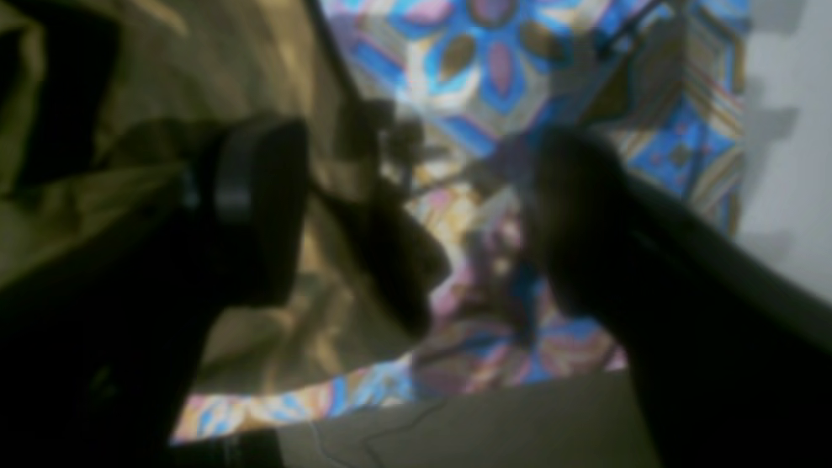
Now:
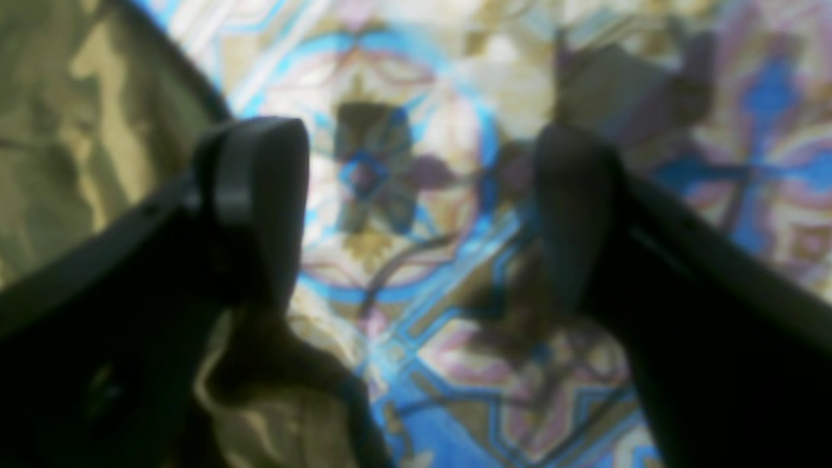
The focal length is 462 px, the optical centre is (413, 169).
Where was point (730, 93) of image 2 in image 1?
out of view
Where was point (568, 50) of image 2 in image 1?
out of view
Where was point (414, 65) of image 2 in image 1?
out of view
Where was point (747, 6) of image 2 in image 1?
out of view
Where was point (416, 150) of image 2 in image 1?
out of view
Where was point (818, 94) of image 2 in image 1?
out of view
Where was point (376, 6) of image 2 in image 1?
out of view
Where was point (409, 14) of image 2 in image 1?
out of view
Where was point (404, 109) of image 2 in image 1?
out of view
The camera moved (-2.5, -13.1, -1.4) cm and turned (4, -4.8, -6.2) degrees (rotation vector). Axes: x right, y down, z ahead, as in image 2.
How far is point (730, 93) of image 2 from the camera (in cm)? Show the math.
Match in image 1: out of view, so can't triangulate
Depth ~ 14.0 cm
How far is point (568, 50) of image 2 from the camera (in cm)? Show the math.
Match in image 1: out of view, so can't triangulate
Depth ~ 13.9 cm
